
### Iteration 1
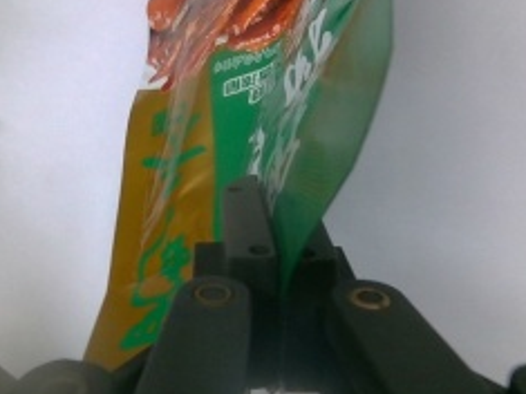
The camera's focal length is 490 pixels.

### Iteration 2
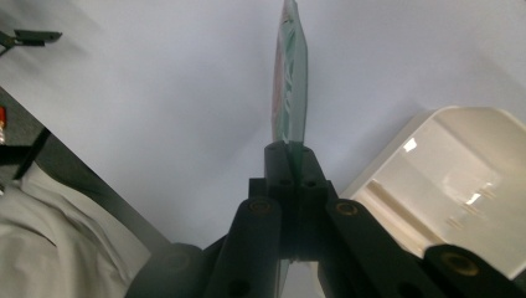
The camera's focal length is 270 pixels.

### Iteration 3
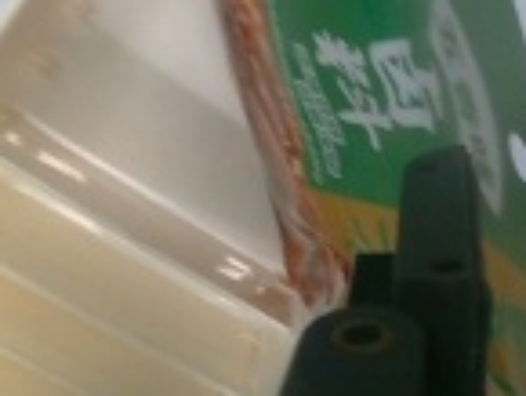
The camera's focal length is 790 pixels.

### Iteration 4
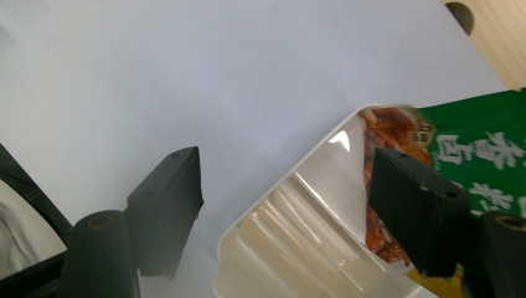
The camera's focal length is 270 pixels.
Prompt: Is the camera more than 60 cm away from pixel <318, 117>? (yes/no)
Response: no

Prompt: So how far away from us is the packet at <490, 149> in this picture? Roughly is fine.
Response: Looks like 17 cm.

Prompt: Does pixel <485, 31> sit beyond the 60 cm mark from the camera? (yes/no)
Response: no

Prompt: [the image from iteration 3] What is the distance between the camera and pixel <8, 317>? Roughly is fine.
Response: Depth: 31 cm.

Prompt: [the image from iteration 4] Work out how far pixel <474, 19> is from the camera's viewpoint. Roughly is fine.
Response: Close to 32 cm.

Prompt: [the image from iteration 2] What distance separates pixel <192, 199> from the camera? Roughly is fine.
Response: Approximately 36 cm.

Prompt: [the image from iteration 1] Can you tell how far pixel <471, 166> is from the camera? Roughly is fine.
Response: 22 cm or so.

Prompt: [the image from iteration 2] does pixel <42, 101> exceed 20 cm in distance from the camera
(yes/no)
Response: yes

